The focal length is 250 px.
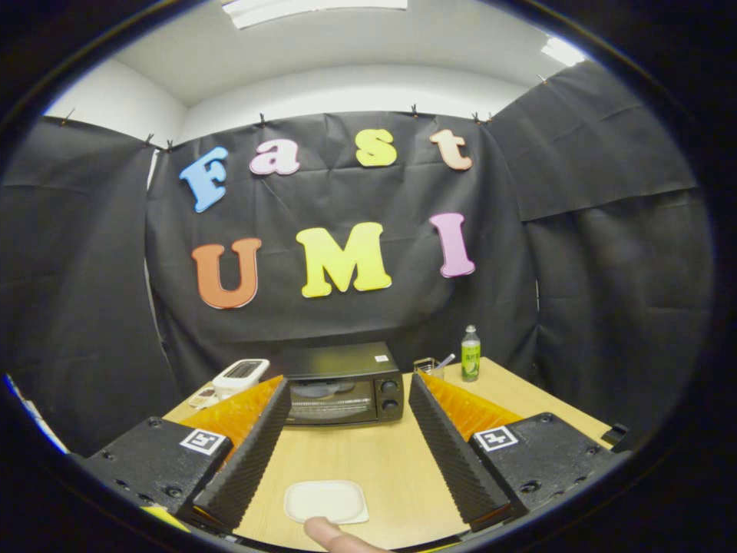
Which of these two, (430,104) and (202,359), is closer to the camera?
(202,359)

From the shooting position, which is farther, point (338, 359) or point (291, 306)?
point (291, 306)

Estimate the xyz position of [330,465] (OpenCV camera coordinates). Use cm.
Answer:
(-6.8, 43.4, 36.3)

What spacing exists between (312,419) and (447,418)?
541 mm

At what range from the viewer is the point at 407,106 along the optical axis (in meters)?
1.119

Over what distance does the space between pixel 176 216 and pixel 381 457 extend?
1.283m

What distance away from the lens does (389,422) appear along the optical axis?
0.524 meters

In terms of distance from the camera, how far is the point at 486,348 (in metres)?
0.972

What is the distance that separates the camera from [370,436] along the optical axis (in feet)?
1.542

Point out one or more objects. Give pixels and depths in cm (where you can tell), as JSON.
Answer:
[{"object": "wooden table", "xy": [351, 453], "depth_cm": 40.6}, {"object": "white appliance", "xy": [242, 375], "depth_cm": 55.1}, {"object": "white square plate", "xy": [325, 502]}, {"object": "green-labelled bottle", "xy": [470, 355], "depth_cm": 66.6}, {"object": "black toaster oven", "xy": [342, 385], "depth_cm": 48.5}, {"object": "small clear container", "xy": [427, 366]}]

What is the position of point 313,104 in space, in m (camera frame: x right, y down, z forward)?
(-0.283, -1.129, 1.074)

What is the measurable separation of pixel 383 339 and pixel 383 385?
428mm

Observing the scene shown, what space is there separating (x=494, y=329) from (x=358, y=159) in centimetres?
106.5

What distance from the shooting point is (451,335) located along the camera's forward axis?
96.1 centimetres

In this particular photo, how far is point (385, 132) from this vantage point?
3.527 ft

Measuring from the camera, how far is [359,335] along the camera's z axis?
90.6cm

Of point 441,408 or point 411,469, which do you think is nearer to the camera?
point 441,408

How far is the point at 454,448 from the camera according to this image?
68mm
